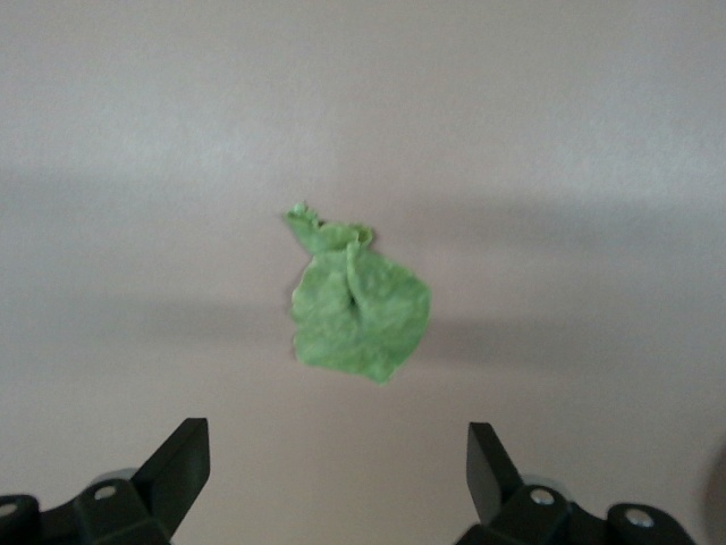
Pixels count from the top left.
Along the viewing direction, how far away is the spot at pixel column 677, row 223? approx. 30.7 centimetres
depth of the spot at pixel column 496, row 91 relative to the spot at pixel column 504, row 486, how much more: approx. 17.6 centimetres
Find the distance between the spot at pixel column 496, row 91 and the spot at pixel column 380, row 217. approx. 11.3 centimetres
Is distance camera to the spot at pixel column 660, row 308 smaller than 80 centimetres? yes
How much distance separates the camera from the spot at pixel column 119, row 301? approx. 32.4 centimetres
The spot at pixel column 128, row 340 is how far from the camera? approx. 33.0 centimetres
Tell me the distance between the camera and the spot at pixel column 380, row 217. approx. 30.9 centimetres
